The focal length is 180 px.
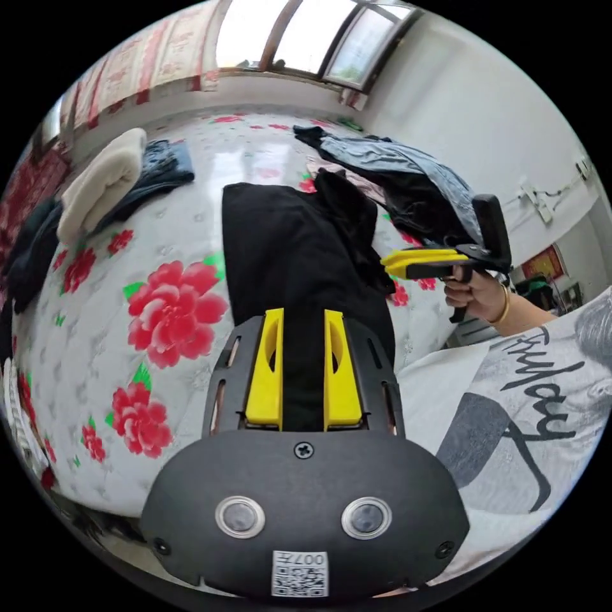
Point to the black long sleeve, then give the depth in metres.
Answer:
(293,255), 0.327 metres

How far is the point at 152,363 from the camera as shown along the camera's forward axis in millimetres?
217

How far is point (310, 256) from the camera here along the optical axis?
33.3 centimetres

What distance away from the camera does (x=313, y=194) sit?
0.442 meters

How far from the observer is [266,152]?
1.761ft

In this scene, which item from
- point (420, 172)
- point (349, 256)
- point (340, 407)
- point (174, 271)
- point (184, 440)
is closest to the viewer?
point (340, 407)

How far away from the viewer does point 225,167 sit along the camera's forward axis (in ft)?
1.447

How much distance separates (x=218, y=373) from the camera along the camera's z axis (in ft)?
0.244

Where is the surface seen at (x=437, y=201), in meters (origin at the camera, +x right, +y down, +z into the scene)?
(0.465, -0.392, 0.470)

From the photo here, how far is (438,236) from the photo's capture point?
1.705 ft

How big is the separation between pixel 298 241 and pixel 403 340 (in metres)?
0.308

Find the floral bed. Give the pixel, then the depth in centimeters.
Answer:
(172, 191), 35.2 centimeters

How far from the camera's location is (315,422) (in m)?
0.241

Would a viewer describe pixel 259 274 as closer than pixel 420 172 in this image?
Yes

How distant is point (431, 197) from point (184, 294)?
791 millimetres

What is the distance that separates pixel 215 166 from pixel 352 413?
28.53 inches

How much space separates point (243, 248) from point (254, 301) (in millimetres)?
112

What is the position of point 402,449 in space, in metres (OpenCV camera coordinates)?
(0.031, 0.046, 0.044)
